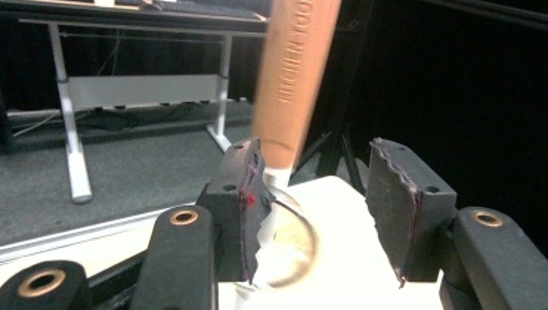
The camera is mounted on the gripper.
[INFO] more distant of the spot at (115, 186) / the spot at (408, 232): the spot at (115, 186)
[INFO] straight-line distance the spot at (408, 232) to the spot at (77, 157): 1.63 metres
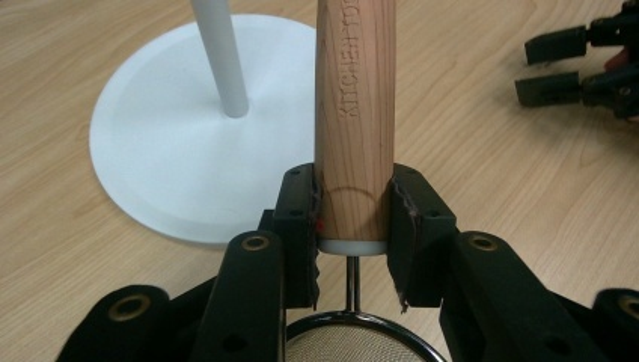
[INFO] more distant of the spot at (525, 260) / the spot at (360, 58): the spot at (525, 260)
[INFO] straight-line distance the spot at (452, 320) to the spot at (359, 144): 0.05 metres
